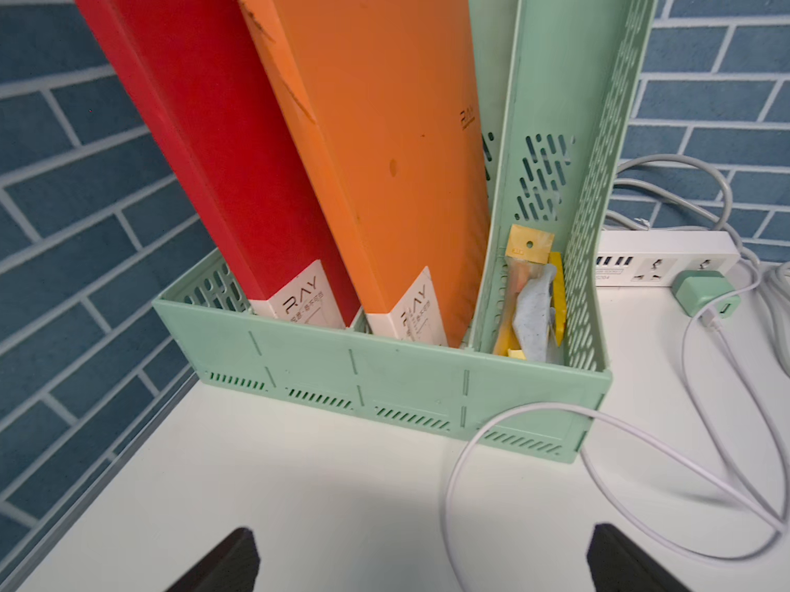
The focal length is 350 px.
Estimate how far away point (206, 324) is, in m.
0.263
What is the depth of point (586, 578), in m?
0.205
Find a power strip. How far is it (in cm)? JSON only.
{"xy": [640, 258], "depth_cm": 36.9}
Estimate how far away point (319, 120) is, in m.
0.167
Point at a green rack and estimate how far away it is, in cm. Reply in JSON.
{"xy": [436, 390], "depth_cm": 24.2}
